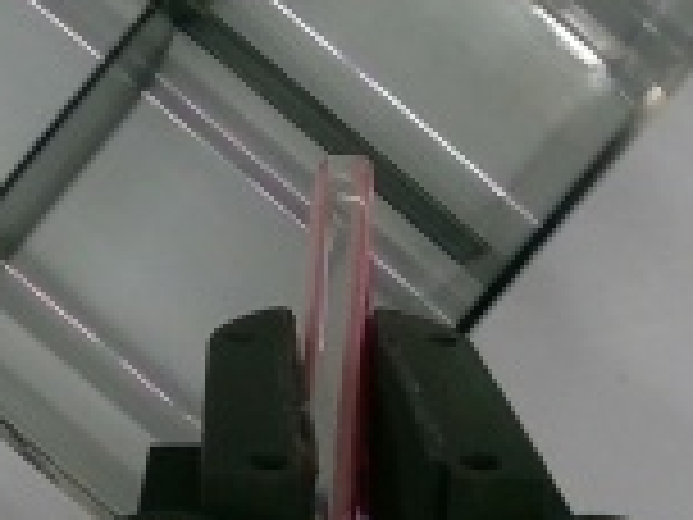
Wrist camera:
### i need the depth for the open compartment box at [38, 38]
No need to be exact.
17 centimeters

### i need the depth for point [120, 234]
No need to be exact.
17 centimeters

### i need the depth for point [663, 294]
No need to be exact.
18 centimeters

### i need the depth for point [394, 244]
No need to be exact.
17 centimeters

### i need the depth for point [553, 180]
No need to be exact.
18 centimeters

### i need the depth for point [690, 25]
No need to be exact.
18 centimeters

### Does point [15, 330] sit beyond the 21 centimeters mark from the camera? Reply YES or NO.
NO

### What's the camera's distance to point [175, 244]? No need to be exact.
17 centimeters

